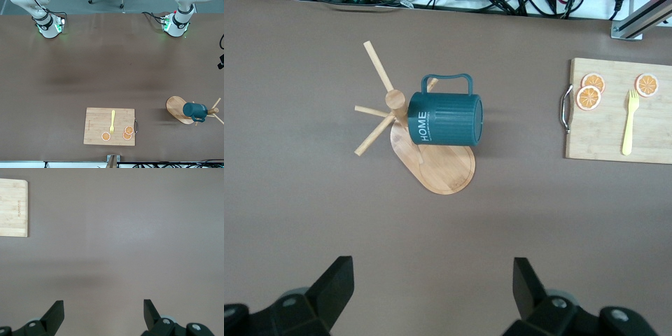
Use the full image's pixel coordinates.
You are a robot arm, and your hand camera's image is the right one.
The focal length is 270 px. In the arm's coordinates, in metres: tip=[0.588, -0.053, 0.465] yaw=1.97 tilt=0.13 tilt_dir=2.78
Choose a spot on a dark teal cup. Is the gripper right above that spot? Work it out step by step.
Dark teal cup: at (448, 119)
Where the gripper would land: (428, 199)
Gap right in the image ≈ 0.029 m
Gap up in the image ≈ 0.135 m
Image right, in the arm's axes = (cos(yaw), sin(yaw)) = (cos(1.97), sin(1.97)) = (-0.389, 0.921)
Image up, in the arm's axes = (-sin(yaw), cos(yaw)) = (-0.921, -0.389)
Move = gap right * image right + gap up * image up = 0.029 * (-0.389, 0.921) + 0.135 * (-0.921, -0.389) = (-0.136, -0.026) m
Goal = tip + move = (0.588, -0.053) + (-0.136, -0.026) = (0.452, -0.079) m
Distance to move = sqrt((-0.136)^2 + (-0.026)^2) = 0.138 m
Lined up (within 0.02 m)? 0.138 >= 0.02, so no
